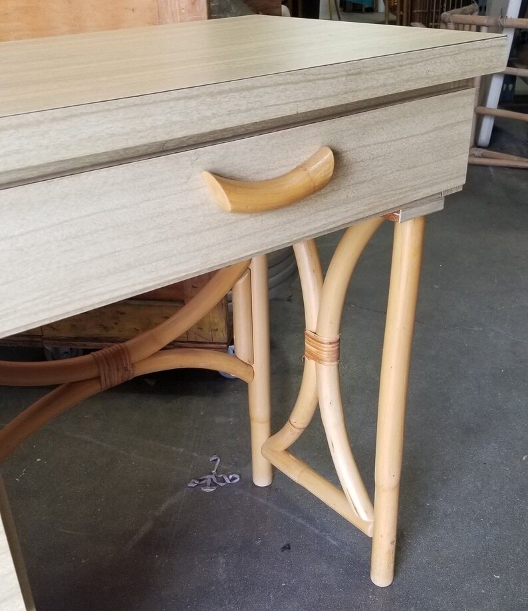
Work out how far the vertical bamboo leg located at (394, 392) is from the curved rattan drawer handle located at (272, 186). Use a full sentence.
The segment joining the vertical bamboo leg located at (394, 392) and the curved rattan drawer handle located at (272, 186) has a length of 0.49 m.
the vertical bamboo leg located at (394, 392) how wide
Use a full sentence.
The breadth of the vertical bamboo leg located at (394, 392) is about 0.04 m.
Check the length of the vertical bamboo leg located at (394, 392). Use a full sentence.
In real life, the vertical bamboo leg located at (394, 392) is about 0.54 m long.
